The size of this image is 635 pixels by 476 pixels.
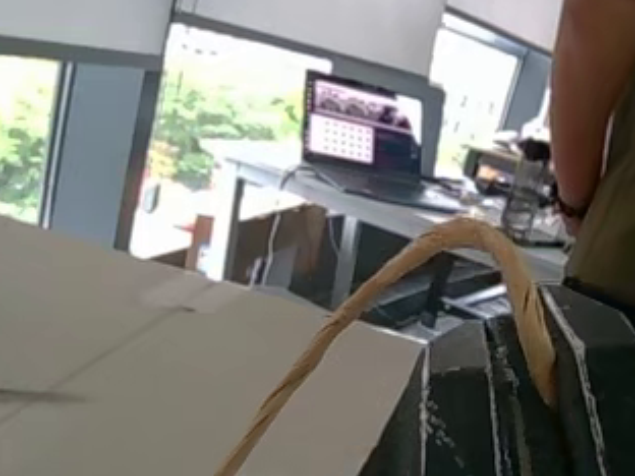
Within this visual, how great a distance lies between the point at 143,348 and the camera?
54.4 cm

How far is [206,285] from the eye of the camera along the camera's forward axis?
0.698 m

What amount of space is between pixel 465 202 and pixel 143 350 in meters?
1.380

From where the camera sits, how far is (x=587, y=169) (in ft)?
3.121

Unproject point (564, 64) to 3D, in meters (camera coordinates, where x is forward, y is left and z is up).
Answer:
(0.888, -0.276, 0.196)

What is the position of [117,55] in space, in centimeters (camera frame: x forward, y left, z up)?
(151.1, 34.7, 31.9)

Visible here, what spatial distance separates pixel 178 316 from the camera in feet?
2.012

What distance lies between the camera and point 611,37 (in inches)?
33.48

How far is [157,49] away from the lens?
1.610 m

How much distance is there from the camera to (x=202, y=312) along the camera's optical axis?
63.5 cm

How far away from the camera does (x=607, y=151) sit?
37.95 inches

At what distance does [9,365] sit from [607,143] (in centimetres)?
73.5

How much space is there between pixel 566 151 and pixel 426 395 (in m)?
0.924

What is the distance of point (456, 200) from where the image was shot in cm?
184.1

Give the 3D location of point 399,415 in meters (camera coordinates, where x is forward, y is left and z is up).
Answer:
(0.071, -0.007, -0.016)
